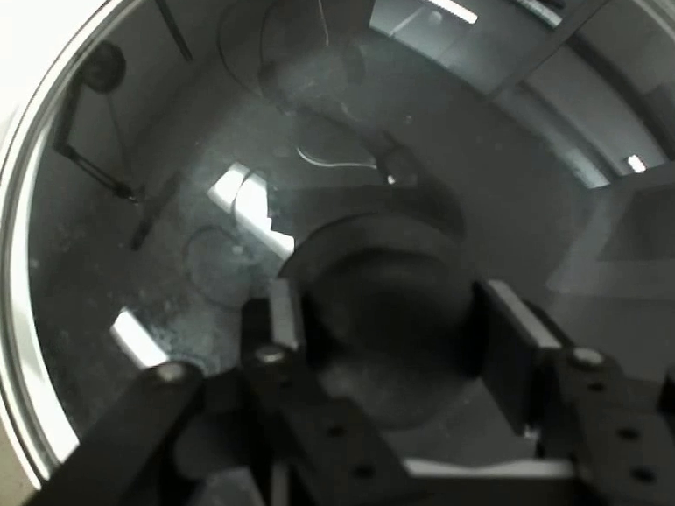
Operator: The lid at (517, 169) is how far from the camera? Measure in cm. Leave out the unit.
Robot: 21.0
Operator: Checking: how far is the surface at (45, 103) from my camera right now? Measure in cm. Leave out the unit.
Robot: 19.9
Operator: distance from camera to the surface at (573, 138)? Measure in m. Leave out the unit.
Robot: 0.208
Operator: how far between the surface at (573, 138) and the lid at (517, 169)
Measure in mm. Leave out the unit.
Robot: 18
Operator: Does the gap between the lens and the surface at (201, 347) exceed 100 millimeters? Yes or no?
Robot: yes
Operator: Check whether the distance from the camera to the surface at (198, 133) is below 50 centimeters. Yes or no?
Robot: yes
